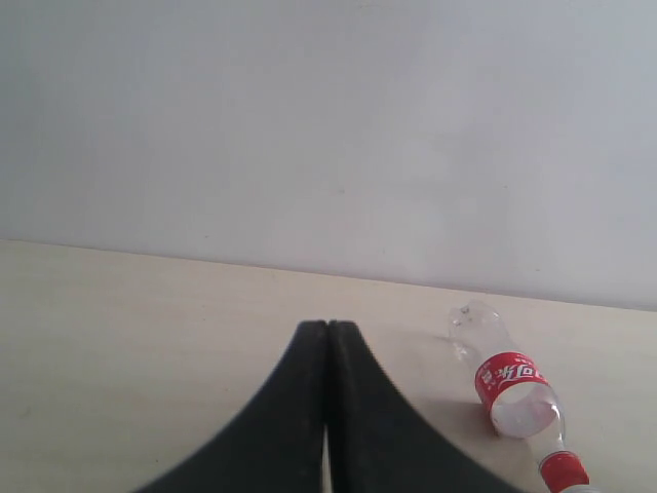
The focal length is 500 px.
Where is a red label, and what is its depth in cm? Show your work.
Position in the image: (507, 370)
Edge pixels: (476, 389), (534, 364)
Size in the image = √((534 - 476)² + (389 - 364)²) = 63 px
Physical size ≈ 5.9 cm
Depth = focal length · physical size / size in the image = 500 · 5.9 / 63 = 46.8 cm
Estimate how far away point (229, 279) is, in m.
0.654
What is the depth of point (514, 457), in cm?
44.2
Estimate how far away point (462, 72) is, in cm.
62.7
